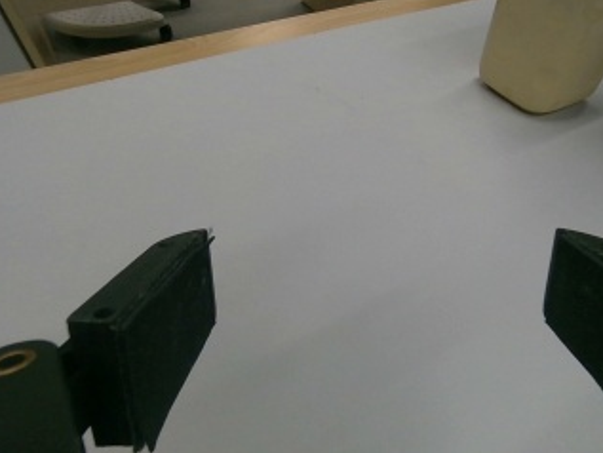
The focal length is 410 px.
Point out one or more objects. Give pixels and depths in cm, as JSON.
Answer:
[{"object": "cup", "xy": [556, 52], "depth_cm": 28.2}]

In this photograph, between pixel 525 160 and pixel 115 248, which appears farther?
pixel 525 160

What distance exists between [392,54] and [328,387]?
0.33m

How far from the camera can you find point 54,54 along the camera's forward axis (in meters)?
1.63

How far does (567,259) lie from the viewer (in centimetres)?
8.7

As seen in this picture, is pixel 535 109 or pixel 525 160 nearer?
pixel 525 160

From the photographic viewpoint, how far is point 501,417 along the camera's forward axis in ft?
0.57

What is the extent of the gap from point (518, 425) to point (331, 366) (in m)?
0.09

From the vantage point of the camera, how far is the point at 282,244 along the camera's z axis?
0.800ft

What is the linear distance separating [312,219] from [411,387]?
0.11 metres

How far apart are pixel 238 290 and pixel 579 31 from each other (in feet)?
0.93

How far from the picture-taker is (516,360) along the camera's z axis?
0.625 feet

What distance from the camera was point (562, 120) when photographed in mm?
320

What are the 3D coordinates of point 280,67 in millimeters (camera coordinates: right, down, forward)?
(-19, -148, 387)

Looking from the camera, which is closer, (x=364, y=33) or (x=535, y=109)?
(x=535, y=109)

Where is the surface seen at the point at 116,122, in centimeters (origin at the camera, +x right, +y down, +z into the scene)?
(-14.2, -8.0, 33.2)

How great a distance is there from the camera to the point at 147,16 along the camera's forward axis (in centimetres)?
169.1

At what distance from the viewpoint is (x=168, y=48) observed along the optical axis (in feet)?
1.48
